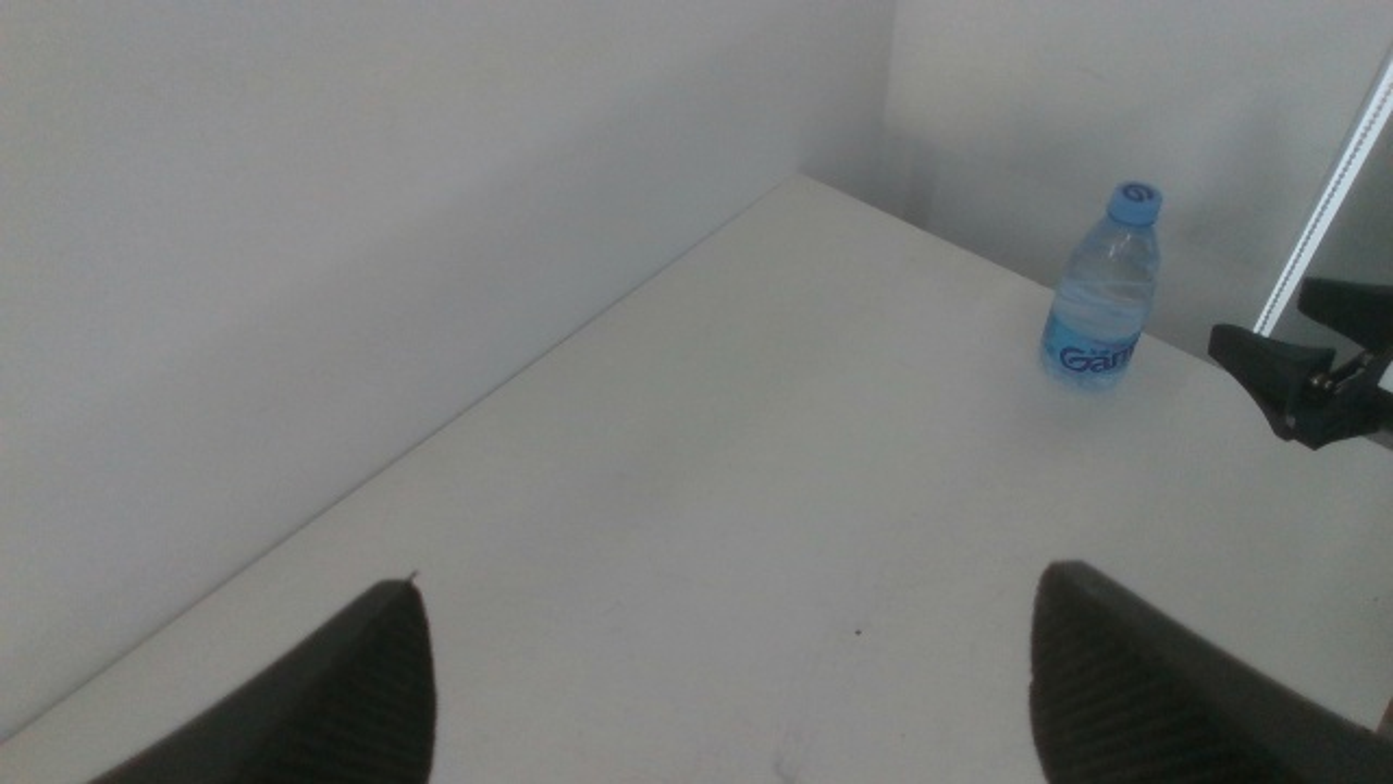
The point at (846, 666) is 0.0 cm above the tabletop.
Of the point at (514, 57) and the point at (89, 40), the point at (514, 57) is lower.
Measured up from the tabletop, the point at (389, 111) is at 26.2 cm.
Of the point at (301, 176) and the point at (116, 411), the point at (301, 176) is higher.
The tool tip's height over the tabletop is 46.3 cm.
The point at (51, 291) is 26.2 cm above the tabletop.
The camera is 57.1 cm above the tabletop.
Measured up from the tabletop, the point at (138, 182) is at 29.2 cm.
